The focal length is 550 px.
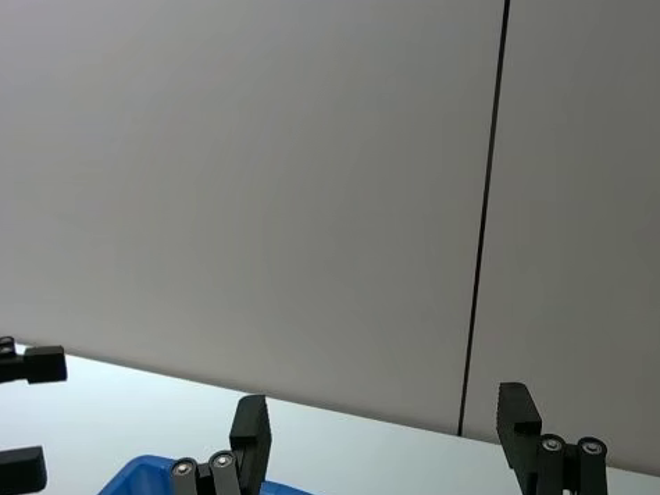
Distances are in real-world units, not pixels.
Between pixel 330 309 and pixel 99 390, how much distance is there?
29.2cm

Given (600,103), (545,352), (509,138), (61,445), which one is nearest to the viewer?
(600,103)

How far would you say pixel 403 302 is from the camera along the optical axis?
1.777 feet

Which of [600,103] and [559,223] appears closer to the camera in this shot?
[600,103]

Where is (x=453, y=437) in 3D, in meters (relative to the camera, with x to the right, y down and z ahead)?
(0.131, 0.200, 0.562)

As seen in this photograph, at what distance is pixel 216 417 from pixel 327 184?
0.927ft

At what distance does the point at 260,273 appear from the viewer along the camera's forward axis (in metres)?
0.588

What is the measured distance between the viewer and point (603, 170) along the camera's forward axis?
43.4 cm

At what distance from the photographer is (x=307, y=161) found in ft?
1.722

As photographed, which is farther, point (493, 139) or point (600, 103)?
point (493, 139)

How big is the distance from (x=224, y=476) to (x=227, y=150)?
44.0 centimetres

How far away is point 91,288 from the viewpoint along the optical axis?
0.676 metres

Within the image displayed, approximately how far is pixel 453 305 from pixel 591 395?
15.9cm

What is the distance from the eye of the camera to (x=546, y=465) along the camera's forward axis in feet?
0.464

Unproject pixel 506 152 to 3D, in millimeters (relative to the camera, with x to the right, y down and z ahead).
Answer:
(150, -81, 459)

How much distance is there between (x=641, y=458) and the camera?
51.0 cm

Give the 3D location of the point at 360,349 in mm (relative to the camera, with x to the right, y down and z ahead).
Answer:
(33, 109, 579)

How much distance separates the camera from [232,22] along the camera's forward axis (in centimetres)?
50.3

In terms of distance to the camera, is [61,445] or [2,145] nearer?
[61,445]

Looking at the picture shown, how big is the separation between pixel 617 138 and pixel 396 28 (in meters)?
0.200

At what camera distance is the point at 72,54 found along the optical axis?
0.570 meters

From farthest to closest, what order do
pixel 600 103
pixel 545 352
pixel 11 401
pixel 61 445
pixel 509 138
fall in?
pixel 11 401 → pixel 61 445 → pixel 545 352 → pixel 509 138 → pixel 600 103

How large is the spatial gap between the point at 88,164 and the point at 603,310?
1.787 ft
